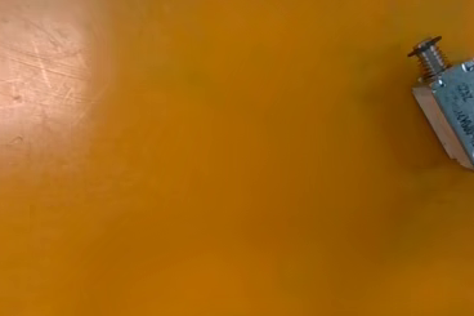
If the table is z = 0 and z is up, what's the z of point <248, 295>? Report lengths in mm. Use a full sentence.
Point <248, 295> is 0 mm above the table.
